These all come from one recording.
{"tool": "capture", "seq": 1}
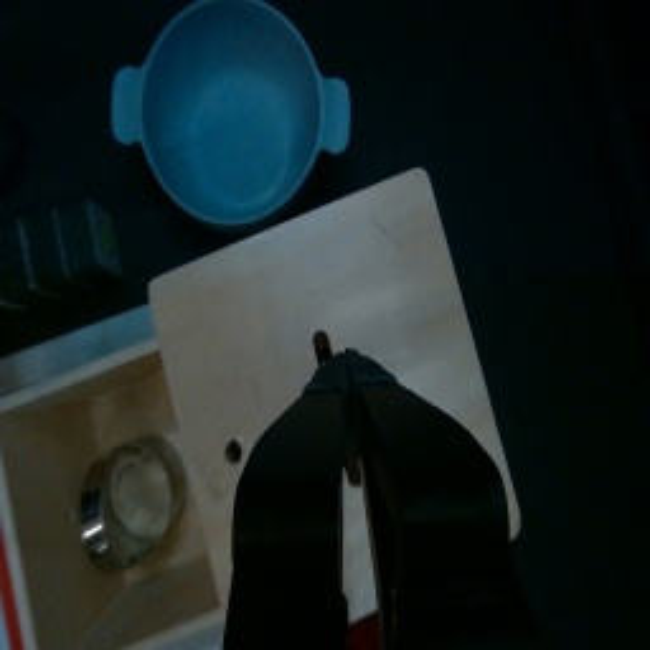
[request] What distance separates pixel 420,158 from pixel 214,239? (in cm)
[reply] Somewhere around 17.4 centimeters.
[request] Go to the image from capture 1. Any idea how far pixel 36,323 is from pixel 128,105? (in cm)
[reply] About 14.4 centimeters, straight-line.
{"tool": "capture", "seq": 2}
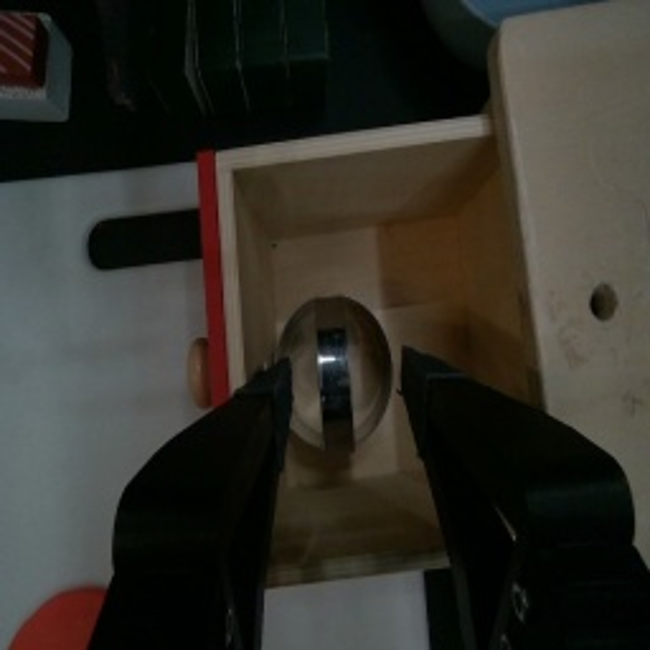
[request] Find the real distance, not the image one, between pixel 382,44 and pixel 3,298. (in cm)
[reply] About 23.2 centimeters.
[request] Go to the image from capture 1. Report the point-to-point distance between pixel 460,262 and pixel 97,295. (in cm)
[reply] Roughly 28.8 centimeters in a straight line.
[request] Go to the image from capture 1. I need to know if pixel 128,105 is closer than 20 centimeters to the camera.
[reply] No
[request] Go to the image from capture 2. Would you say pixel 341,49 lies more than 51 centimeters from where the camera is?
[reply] No
